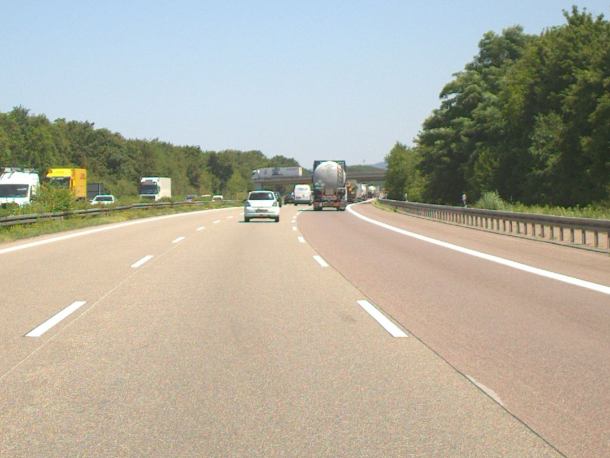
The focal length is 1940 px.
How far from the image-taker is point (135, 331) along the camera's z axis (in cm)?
2051

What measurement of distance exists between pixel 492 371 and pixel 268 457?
5.52 m

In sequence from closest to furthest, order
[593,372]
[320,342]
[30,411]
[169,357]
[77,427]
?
1. [77,427]
2. [30,411]
3. [593,372]
4. [169,357]
5. [320,342]

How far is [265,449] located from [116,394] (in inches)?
126

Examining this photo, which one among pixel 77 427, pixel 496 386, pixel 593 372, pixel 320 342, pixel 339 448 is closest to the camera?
pixel 339 448

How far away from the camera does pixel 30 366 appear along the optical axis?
16.5 metres

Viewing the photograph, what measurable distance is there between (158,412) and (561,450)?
3078 mm

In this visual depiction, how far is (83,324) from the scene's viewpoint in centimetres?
2156

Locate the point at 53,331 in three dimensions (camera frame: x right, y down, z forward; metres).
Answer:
(-2.66, 1.07, 20.41)

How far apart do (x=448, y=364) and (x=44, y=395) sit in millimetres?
4162

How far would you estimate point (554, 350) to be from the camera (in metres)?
18.3

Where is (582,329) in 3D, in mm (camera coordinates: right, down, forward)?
(3017, 1086, 21151)

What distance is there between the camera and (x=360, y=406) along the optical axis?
13.7 metres

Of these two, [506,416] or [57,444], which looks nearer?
[57,444]

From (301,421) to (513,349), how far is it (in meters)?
6.03

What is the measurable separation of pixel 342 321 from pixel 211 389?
7.50m

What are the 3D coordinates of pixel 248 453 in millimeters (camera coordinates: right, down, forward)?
(-323, 1278, 11111)

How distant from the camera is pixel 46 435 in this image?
39.1ft

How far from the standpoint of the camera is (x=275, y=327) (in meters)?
21.0

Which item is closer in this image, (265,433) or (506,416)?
(265,433)

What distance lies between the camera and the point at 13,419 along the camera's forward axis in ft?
41.6

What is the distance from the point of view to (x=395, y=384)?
596 inches

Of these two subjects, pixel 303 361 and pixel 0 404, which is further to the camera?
pixel 303 361
